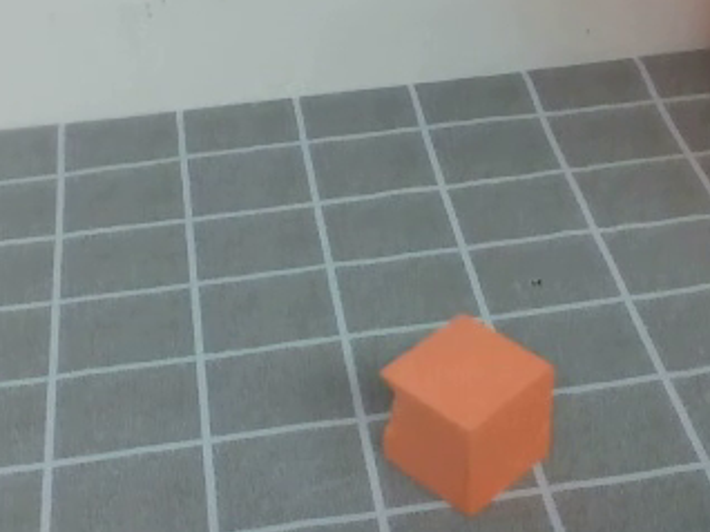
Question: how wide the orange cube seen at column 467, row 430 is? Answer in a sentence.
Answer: Side to side, the width of the orange cube seen at column 467, row 430 is about 2.1 inches.

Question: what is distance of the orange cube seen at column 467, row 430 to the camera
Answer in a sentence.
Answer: Relative to the camera, the orange cube seen at column 467, row 430 sits at a depth of 14.6 inches.

